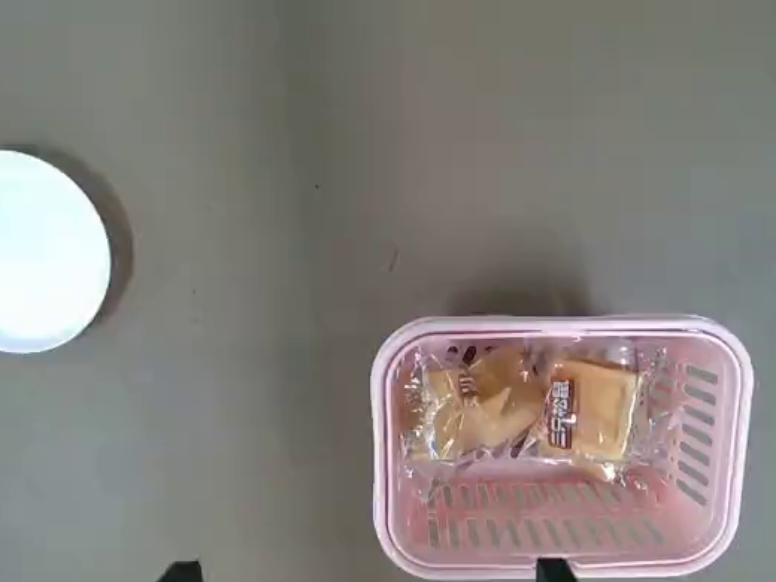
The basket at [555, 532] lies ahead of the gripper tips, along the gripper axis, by 32 cm.
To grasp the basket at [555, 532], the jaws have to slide right.
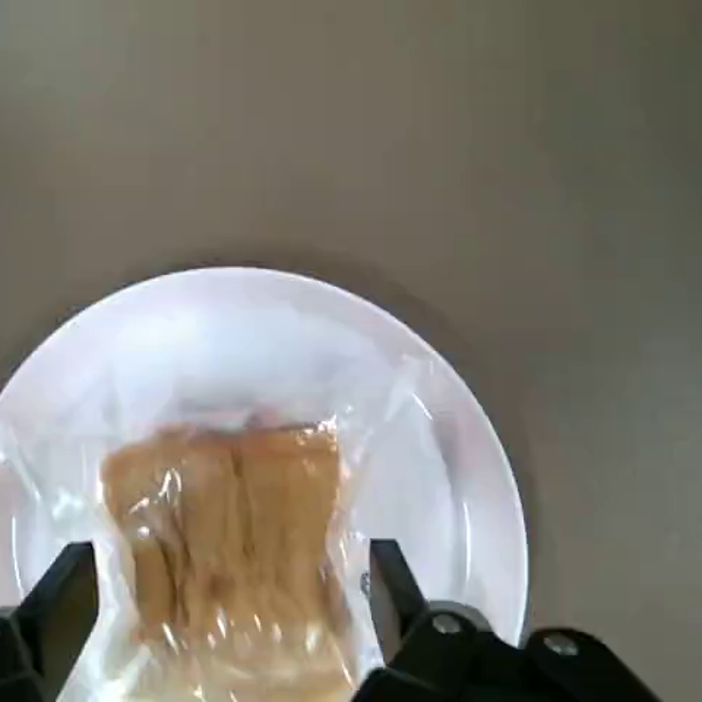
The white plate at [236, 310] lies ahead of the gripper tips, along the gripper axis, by 4 cm.
